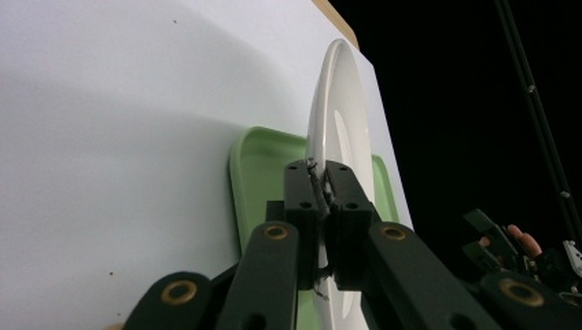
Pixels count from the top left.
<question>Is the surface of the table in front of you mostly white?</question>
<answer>Yes, it's mostly white</answer>
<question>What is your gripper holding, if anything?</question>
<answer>A white plate</answer>
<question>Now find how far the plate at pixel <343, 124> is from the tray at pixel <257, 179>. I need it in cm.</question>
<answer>Straight line: 8.6 centimetres.</answer>
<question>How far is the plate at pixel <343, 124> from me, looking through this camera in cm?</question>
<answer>Its depth is about 24.8 centimetres.</answer>
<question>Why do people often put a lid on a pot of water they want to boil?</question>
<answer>The lid keeps heat in, so the water boils sooner.</answer>
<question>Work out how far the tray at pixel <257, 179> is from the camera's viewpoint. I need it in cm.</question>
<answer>That's 22.8 centimetres.</answer>
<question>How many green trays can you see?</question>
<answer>There is one green tray.</answer>
